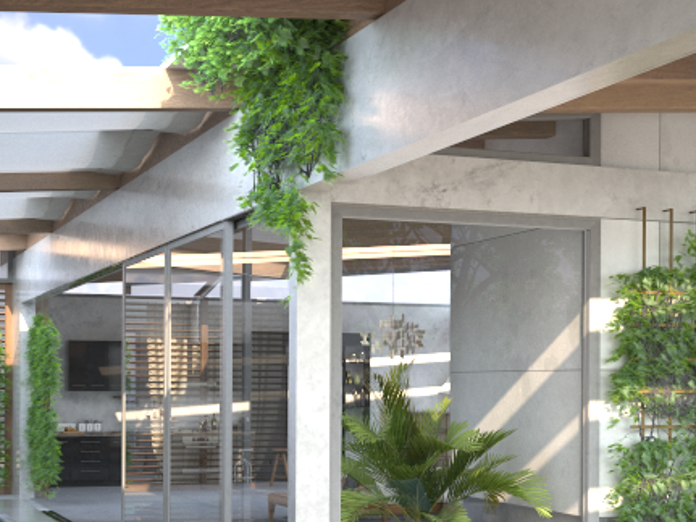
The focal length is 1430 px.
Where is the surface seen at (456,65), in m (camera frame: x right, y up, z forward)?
(0.47, 0.85, 6.33)

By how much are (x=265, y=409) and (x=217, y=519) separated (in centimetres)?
119

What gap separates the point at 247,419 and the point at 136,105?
218cm

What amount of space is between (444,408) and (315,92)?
7.16 feet

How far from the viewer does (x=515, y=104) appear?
5825 mm

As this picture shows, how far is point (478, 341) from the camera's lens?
8808mm

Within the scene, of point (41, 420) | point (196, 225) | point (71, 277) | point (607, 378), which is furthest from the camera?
point (41, 420)

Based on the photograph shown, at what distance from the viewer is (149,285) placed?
40.2 ft

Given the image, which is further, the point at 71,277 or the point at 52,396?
the point at 52,396

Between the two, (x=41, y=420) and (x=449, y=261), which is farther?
(x=41, y=420)

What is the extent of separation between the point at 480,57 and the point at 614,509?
3.88m

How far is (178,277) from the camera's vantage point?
37.0 ft

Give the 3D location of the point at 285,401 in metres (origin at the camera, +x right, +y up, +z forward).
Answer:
(-0.39, -0.87, 8.84)

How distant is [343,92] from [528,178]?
1.73m

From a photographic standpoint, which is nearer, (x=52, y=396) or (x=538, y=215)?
(x=538, y=215)

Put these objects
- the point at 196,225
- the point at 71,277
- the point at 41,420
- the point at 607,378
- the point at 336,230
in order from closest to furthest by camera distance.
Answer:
the point at 336,230 → the point at 607,378 → the point at 196,225 → the point at 71,277 → the point at 41,420

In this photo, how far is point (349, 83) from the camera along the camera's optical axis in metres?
7.62

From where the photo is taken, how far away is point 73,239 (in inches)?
630

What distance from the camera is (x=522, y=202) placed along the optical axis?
29.3 ft

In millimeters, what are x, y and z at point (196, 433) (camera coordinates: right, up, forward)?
(-1126, -1282, 10590)

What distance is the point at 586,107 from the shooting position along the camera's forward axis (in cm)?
856

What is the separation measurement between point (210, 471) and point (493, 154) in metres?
3.12

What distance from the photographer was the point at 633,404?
912 centimetres
